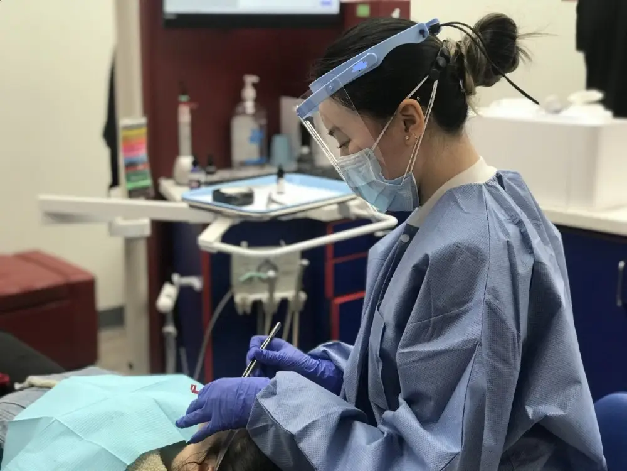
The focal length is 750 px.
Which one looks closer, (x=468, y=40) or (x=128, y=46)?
(x=468, y=40)

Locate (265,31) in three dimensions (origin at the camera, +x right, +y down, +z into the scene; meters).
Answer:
(-0.17, -0.71, 2.62)

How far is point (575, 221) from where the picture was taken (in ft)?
6.74

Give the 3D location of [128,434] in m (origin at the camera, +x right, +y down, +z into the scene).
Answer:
(-0.31, 0.33, 1.25)

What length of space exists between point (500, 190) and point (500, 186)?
21 mm

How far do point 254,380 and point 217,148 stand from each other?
1.55 m

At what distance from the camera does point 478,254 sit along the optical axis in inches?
38.3

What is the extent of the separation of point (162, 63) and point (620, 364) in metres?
1.64

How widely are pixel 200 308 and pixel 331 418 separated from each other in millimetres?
1400

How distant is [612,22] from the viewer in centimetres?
245

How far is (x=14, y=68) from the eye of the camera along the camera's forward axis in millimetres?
2969

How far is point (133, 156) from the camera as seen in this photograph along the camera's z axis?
2.11 meters

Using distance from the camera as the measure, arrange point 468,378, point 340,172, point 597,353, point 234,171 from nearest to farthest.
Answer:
1. point 468,378
2. point 340,172
3. point 597,353
4. point 234,171

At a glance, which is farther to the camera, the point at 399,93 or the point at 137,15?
the point at 137,15

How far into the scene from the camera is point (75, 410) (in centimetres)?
129

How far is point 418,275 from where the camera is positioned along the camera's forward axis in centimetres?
103

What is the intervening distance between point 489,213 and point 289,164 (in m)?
1.66

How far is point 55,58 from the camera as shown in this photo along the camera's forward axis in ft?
10.0

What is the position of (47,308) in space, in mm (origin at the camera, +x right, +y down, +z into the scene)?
(-888, 242, 2516)

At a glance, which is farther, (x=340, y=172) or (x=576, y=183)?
(x=576, y=183)

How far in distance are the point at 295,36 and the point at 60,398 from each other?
1.70m

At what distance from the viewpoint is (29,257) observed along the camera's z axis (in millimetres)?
2773

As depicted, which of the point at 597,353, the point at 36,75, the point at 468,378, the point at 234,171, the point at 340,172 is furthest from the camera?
the point at 36,75
